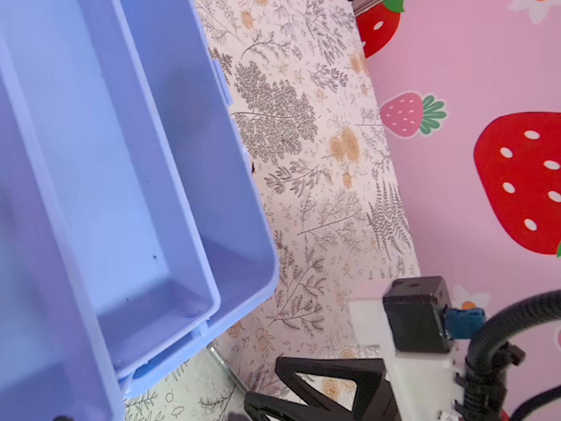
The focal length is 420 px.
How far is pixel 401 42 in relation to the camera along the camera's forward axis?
75.3 cm

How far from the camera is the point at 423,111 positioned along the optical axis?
740mm

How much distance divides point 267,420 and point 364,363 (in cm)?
7.8

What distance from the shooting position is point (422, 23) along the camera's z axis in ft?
2.412

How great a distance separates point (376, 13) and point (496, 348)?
2.113ft

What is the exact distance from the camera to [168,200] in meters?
0.198

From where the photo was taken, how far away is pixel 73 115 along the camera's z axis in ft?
0.580

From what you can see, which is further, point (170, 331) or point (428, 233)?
point (428, 233)

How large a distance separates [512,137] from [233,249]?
0.522 metres

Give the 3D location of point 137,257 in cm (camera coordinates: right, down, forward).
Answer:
(-6.9, 2.2, 19.3)

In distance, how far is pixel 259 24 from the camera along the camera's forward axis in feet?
1.593

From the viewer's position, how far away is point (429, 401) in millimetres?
273

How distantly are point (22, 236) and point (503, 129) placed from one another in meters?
0.681

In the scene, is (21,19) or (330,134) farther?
(330,134)

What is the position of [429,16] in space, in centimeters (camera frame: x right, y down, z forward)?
(21.3, -27.8, 73.0)

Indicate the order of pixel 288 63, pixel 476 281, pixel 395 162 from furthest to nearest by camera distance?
1. pixel 395 162
2. pixel 476 281
3. pixel 288 63

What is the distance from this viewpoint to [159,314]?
0.197 m

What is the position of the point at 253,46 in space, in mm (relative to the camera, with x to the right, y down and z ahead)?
(-32, -168, 466)

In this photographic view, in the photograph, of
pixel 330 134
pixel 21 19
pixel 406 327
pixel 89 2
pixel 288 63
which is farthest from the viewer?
pixel 330 134

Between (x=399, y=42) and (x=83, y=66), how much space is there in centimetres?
65.8

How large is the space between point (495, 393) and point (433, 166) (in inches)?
19.89

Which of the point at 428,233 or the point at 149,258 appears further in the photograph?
the point at 428,233

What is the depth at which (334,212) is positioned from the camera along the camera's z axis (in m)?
0.527
